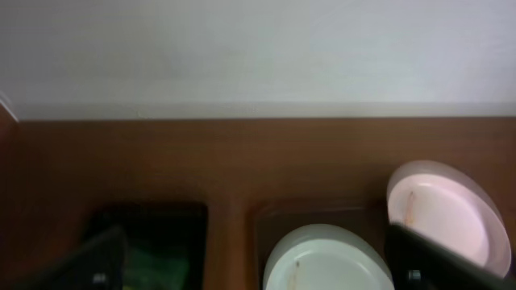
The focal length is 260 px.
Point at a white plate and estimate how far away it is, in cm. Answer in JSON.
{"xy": [323, 258], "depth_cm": 40.9}
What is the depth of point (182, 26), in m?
0.46
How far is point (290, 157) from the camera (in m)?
0.55
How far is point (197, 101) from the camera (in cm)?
57.9
